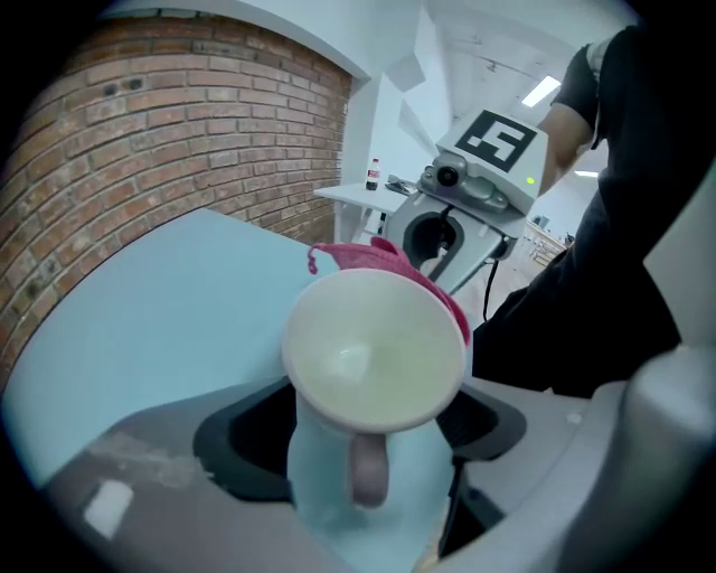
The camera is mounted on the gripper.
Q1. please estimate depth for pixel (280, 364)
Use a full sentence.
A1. From where the picture was taken, pixel (280, 364) is about 134 millimetres away.

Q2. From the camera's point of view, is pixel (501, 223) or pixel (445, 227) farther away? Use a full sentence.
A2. Ranking pixel (445, 227) and pixel (501, 223) by depth, the farther comes out as pixel (445, 227).

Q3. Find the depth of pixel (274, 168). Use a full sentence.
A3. The distance between the lens and pixel (274, 168) is 586 millimetres.

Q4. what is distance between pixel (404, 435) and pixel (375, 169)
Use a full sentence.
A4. The distance separating pixel (404, 435) and pixel (375, 169) is roughly 919 millimetres.

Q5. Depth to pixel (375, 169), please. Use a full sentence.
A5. Pixel (375, 169) lies at roughly 703 millimetres from the camera.

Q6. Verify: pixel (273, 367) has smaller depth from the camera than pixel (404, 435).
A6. no

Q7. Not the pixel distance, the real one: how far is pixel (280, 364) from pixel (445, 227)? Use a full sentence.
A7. The real-world distance between pixel (280, 364) and pixel (445, 227) is approximately 188 millimetres.

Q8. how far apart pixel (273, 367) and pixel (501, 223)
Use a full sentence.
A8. The distance of pixel (273, 367) from pixel (501, 223) is about 224 millimetres.

